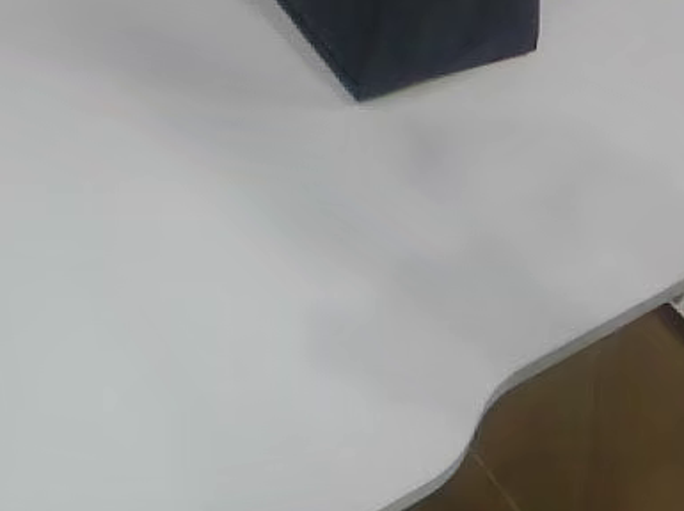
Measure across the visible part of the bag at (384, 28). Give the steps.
Real size ≈ 14.0 cm
Endpoints: (301, 28), (537, 28)
Size in the image = 537 − 301 = 236 px
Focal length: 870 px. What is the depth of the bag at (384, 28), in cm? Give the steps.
Distance = focal length × real size ÷ size in the image = 870 × 14.0 ÷ 236 = 51.6 cm
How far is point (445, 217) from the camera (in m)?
0.467
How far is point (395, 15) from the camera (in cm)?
48.3
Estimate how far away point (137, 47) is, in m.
0.541
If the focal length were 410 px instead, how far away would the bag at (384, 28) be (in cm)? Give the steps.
Distance = focal length × real size ÷ size in the image = 410 × 14.0 ÷ 236 = 24.3 cm
